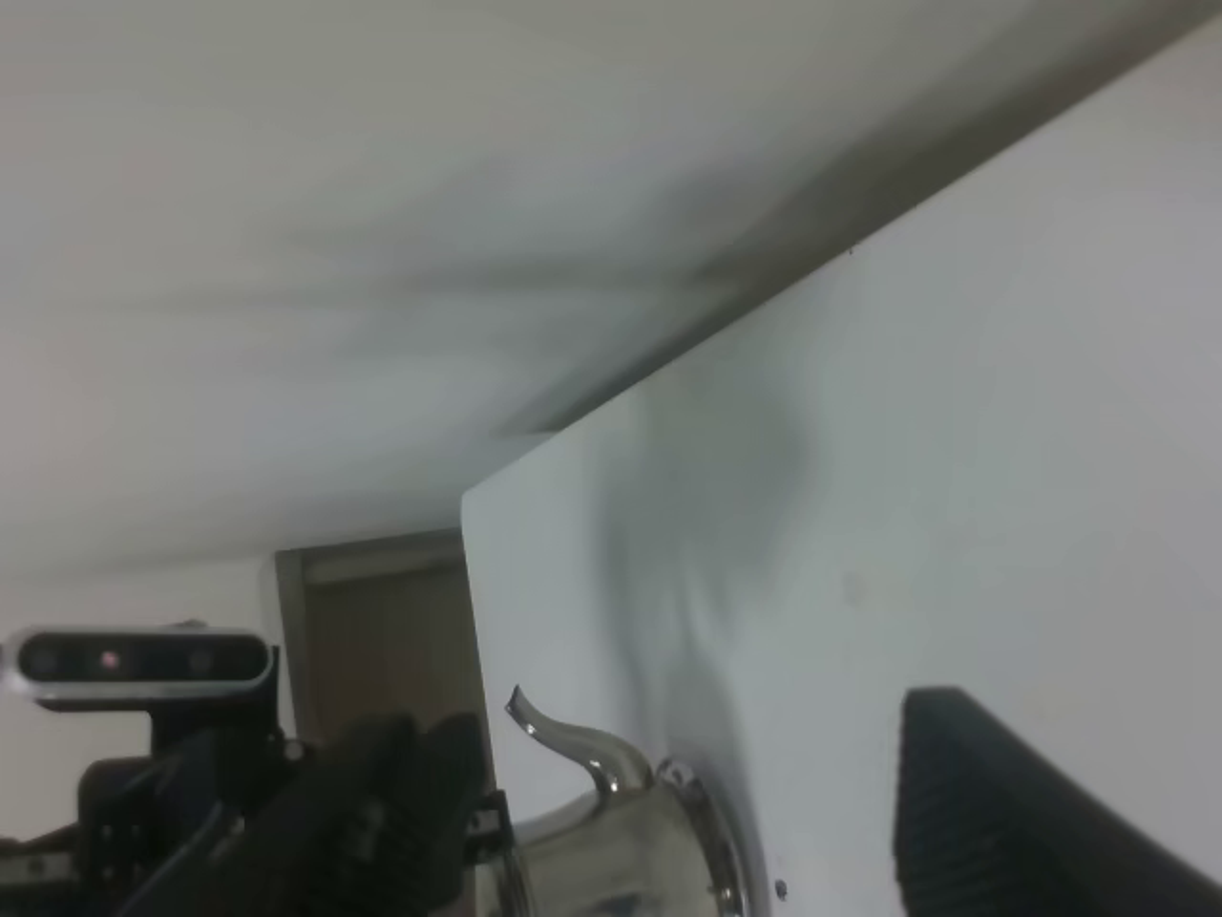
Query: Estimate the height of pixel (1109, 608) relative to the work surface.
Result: 0 millimetres
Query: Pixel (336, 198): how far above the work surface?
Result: 162 millimetres
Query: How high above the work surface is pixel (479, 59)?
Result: 138 millimetres
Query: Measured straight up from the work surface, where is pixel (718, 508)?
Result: 0 millimetres
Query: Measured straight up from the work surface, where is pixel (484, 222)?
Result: 118 millimetres
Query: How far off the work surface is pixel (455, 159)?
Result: 134 millimetres
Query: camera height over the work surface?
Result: 201 millimetres
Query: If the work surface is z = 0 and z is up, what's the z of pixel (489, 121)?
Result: 130 millimetres
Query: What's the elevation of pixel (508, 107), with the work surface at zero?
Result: 127 millimetres
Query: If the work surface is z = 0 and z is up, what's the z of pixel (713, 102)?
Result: 75 millimetres
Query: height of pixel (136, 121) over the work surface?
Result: 208 millimetres
